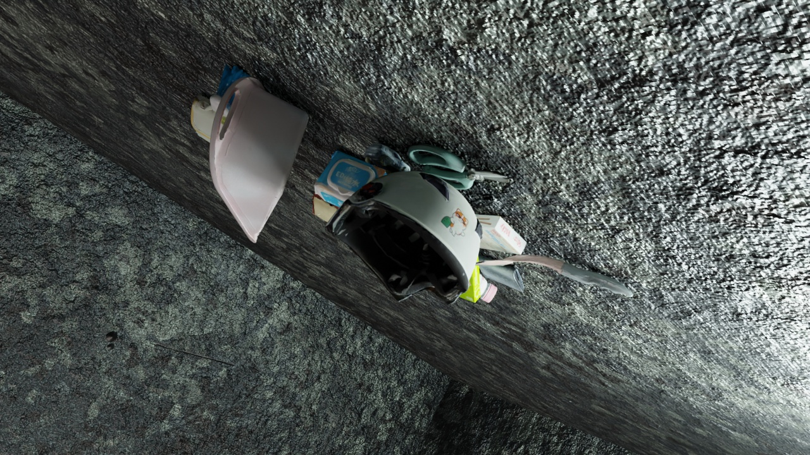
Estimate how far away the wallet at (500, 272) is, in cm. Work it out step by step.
Edge pixels: (478, 263), (522, 280)
Physical size across the view ≈ 9.9 cm
Apparent size = sqrt((522 - 478)^2 + (280 - 263)^2) = 47 px
Focal length ≈ 580 px
Depth = focal length * physical size / apparent size = 580 * 9.9 / 47 = 122.2 cm
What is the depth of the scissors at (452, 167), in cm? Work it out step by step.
Edge pixels: (418, 144), (506, 182)
Physical size across the view ≈ 14.1 cm
Apparent size = sqrt((506 - 418)^2 + (182 - 144)^2) = 96 px
Depth = focal length * physical size / apparent size = 580 * 14.1 / 96 = 85.2 cm
